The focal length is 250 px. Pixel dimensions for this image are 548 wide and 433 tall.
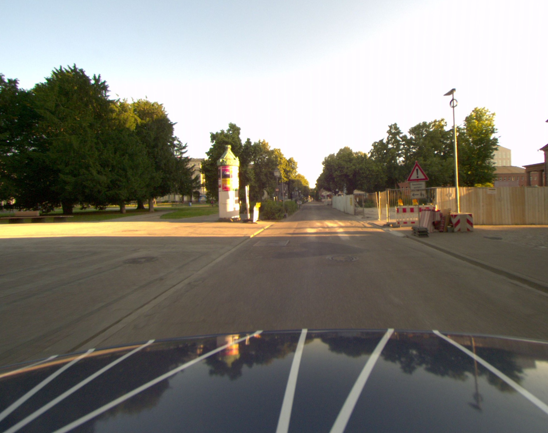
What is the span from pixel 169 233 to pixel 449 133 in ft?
190

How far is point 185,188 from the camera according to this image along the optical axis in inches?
1389

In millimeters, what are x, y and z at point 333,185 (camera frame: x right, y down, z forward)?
(15223, -7677, 61965)

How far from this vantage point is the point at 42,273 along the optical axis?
655cm

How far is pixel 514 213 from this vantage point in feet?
38.7

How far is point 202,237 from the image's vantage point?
37.7ft

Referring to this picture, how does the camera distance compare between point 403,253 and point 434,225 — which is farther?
point 434,225

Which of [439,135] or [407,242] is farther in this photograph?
[439,135]

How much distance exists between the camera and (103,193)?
2539cm

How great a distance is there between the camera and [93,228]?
16530mm

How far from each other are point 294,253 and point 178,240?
5.48 metres

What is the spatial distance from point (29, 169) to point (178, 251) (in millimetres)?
26784

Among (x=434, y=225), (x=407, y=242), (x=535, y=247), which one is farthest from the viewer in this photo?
(x=434, y=225)

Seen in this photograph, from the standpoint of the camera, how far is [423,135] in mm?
43415

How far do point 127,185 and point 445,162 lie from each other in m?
53.6

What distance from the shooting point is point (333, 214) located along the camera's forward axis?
26458 millimetres

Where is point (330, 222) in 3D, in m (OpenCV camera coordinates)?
(4.00, 0.40, 17.13)

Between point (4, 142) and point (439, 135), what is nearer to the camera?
point (4, 142)

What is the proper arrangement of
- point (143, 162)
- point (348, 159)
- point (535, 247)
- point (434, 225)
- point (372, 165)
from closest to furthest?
point (535, 247) → point (434, 225) → point (143, 162) → point (372, 165) → point (348, 159)

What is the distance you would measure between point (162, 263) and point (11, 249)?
6.53 meters

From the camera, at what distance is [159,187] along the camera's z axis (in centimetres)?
3536

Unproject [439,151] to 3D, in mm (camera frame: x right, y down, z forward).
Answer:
(35943, -14099, 50245)

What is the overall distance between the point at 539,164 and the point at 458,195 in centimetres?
7304
